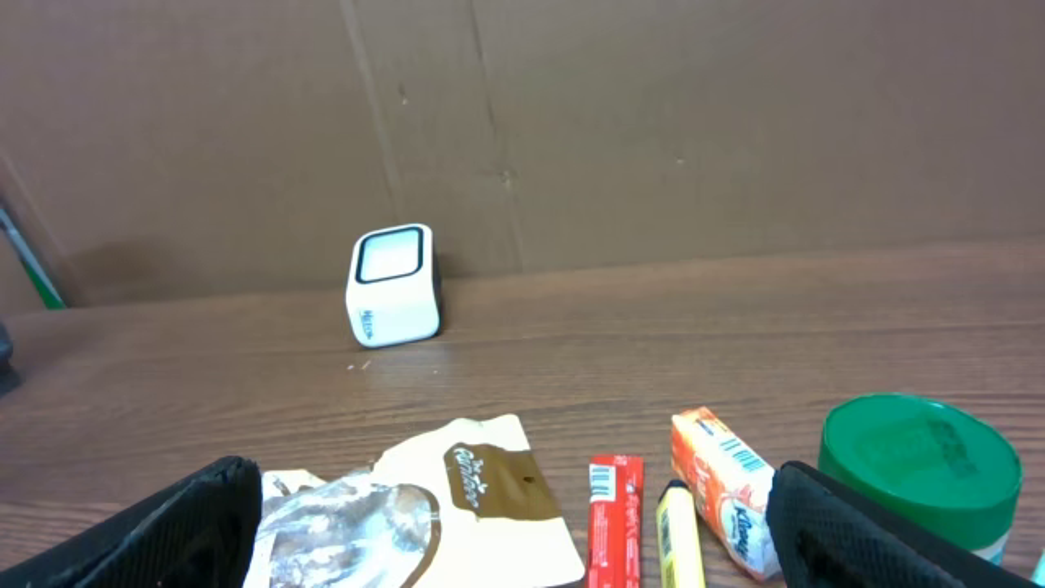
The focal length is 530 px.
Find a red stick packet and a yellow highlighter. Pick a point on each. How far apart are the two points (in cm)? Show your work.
Red stick packet: pixel (614, 471), depth ≈ 33.0 cm
Yellow highlighter: pixel (676, 513), depth ≈ 27.6 cm
Offset across the image ≈ 2.3 cm
Depth offset = 33.0 - 27.6 = 5.4 cm
Straight-line distance = √(offset across the image² + depth offset²) = √(2.3² + 5.4²) = 5.9 cm
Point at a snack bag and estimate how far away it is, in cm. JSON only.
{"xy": [720, 466], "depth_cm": 26.5}
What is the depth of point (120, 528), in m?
0.066
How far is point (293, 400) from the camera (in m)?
0.485
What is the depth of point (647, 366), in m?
0.435
